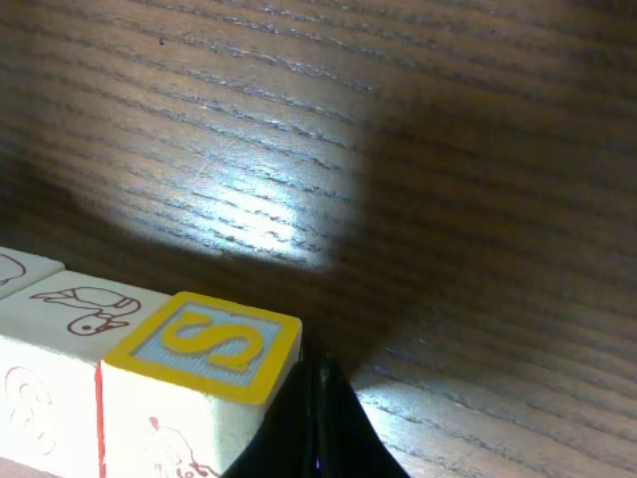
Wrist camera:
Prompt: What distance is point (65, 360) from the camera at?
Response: Roughly 7.8 centimetres from the viewpoint.

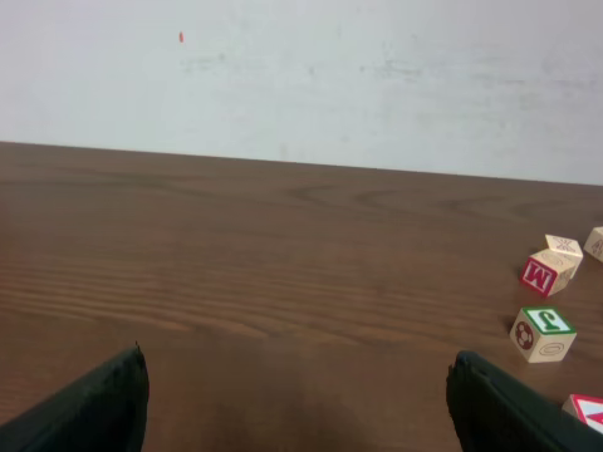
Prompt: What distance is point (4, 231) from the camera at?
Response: Roughly 41.9 centimetres from the viewpoint.

